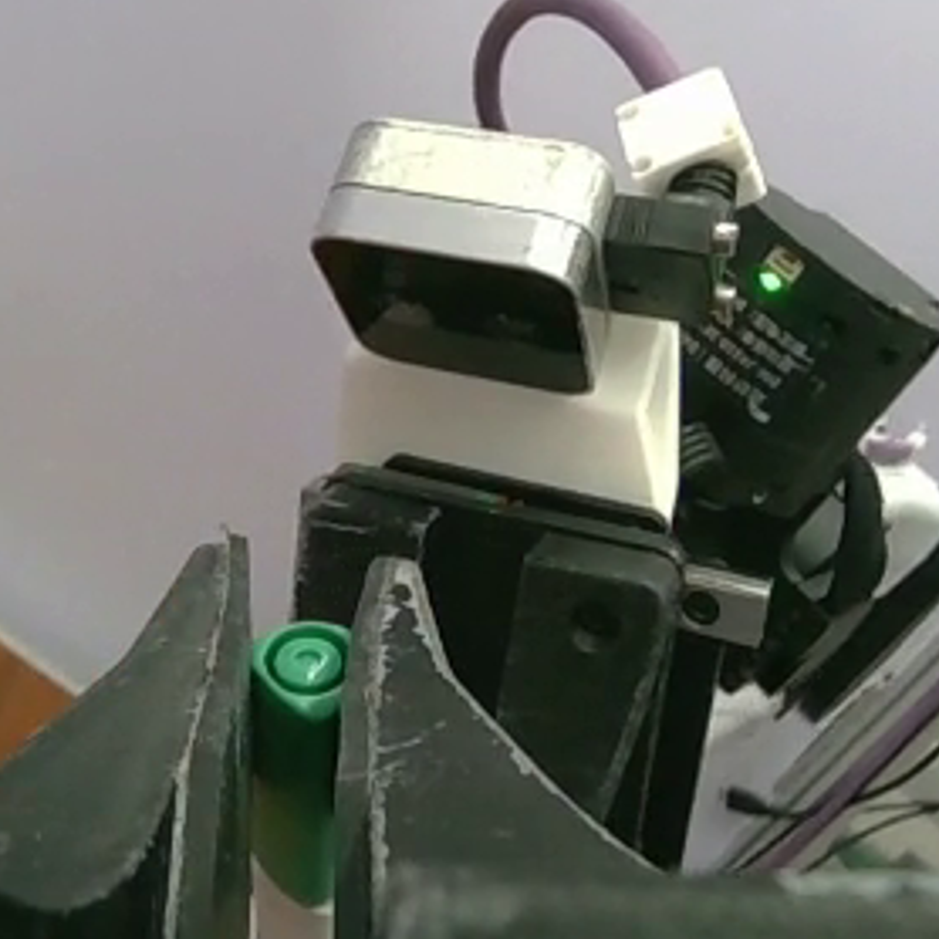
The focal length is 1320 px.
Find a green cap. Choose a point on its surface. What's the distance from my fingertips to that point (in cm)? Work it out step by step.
Where the fingertips would meet: at (310, 584), depth ≈ 14.8 cm
Green cap: at (298, 673), depth ≈ 11.7 cm
Ahead = object depth - fingertip depth = 11.7 - 14.8 = -3.1 cm
Right of the fingertips ≈ 0.1 cm
Down from the fingertips ≈ 0.3 cm
Distance = sqrt(ahead^2 + right^2 + down^2) = sqrt((-3.1)^2 + 0.1^2 + 0.3^2) = 3.1 cm
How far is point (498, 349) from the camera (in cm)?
20.9
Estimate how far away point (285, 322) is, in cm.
79.9
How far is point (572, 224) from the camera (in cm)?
18.5
